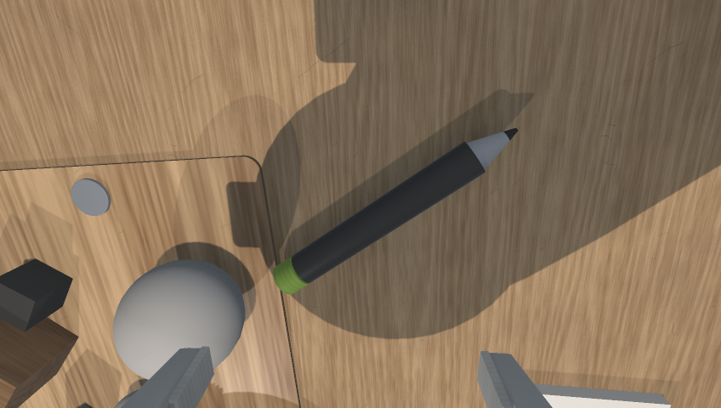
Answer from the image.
In the left-right direction, how far is the block near (31, 359) from the fingers? No need to be exact. Tell me briefly.
=> Best guess: 18 centimetres left.
gripper pushed 20 centimetres where it points... still short of the coin near (90, 197)?
=> no
side-to-side offset of the cube near (31, 293) from fingertips
No need to be exact. Tell me briefly.
=> For the cube near (31, 293): 17 centimetres left.
Left/right offset of the coin near (90, 197) with respect to the end effector? No need to be exact. Tell me briefly.
=> From here, 14 centimetres left.
How would you describe where the marker near (390, 211) is, relative to the fingers, on all three gripper axes? No need to be exact. Tell me briefly.
=> 2 centimetres right, 1 centimetre up and 8 centimetres forward from the fingertips.
